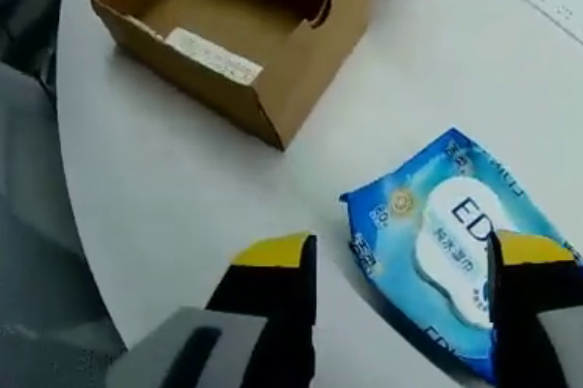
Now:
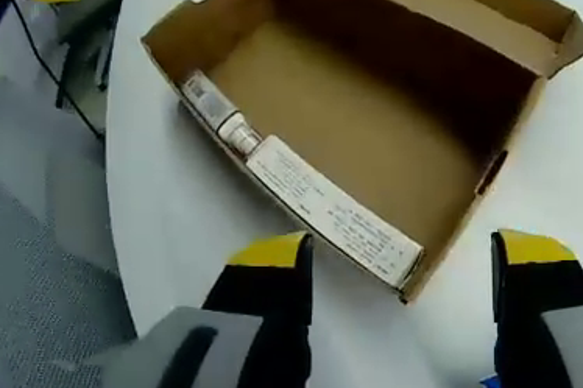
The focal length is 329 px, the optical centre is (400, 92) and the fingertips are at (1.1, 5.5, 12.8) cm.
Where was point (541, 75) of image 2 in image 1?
out of view
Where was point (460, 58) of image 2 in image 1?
out of view
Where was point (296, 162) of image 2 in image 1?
[197, 38]
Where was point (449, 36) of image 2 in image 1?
out of view
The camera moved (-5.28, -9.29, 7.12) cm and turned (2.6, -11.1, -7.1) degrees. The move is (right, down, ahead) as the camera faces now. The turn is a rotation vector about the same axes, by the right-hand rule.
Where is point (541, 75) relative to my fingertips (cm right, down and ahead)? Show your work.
In image 1: out of view, so can't triangulate
Estimated depth ≈ 19.6 cm
Right of the camera ≈ 9.0 cm
Down from the camera ≈ -1.1 cm
From the fingertips = (right, down, depth) − fingertips = (9.0, -1.1, 19.6) − (1.1, 5.5, 12.8) = (7.9, -6.6, 6.8) cm
Would the fingertips close on that exact spot? no
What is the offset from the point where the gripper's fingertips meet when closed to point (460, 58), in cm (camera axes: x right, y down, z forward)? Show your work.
In image 1: out of view, so can't triangulate
Estimated depth ≈ 23.1 cm
Right of the camera = (x − centre x) × depth / focal length = (460 − 400) × 23.1 / 329 = 4.2 cm
Down from the camera = (y − centre y) × depth / focal length = (58 − 92) × 23.1 / 329 = -2.4 cm
From the fingertips = (right, down, depth) − fingertips = (4.2, -2.4, 23.1) − (1.1, 5.5, 12.8) = (3.1, -7.9, 10.3) cm
Would the fingertips close on that exact spot? no
